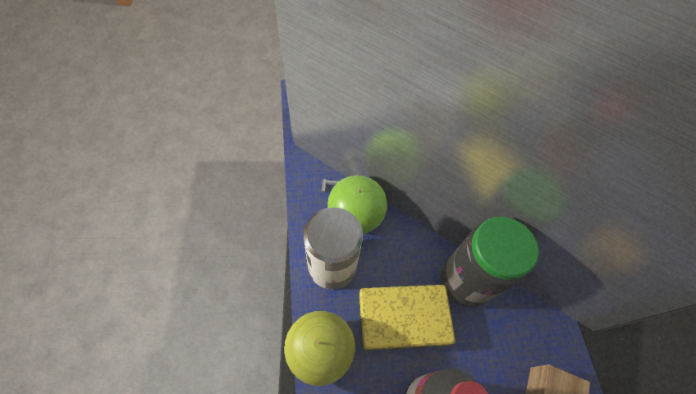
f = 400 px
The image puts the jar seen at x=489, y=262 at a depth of 0.41 meters.
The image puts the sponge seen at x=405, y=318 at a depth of 0.50 meters.
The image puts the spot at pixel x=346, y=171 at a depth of 0.60 meters.
